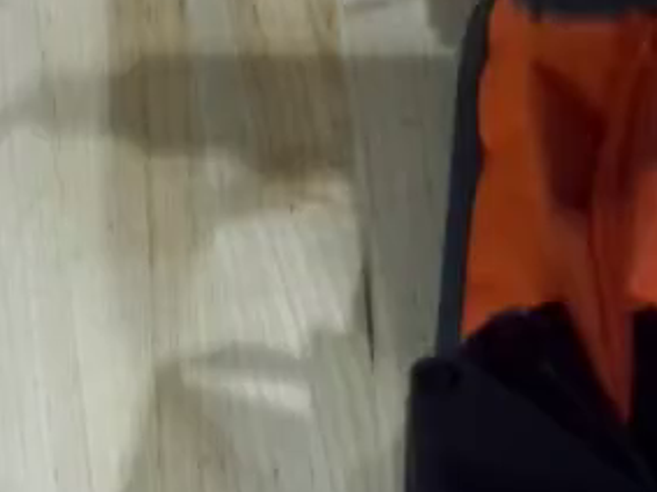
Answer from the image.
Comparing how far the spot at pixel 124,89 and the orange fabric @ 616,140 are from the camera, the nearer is the orange fabric @ 616,140.
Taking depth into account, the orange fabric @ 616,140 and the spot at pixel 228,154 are 13.0 cm apart.
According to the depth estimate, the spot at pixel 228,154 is 26.5 cm from the camera.
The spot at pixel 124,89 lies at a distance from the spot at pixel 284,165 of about 5.4 cm.
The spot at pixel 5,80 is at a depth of 26.9 cm.
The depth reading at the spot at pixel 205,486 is 27.0 cm.
